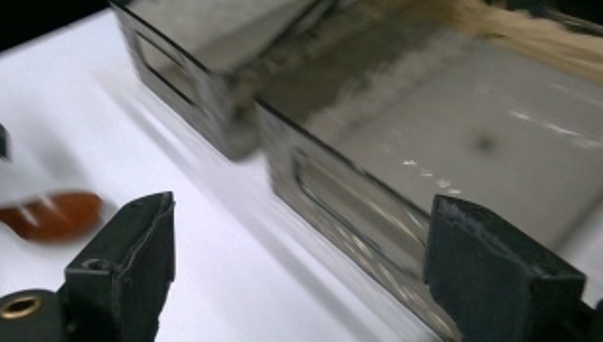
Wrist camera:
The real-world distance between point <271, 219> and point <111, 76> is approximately 0.229 m.
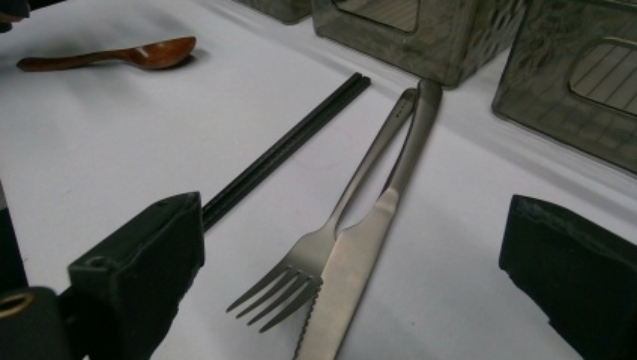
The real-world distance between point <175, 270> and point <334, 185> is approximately 0.121 m.
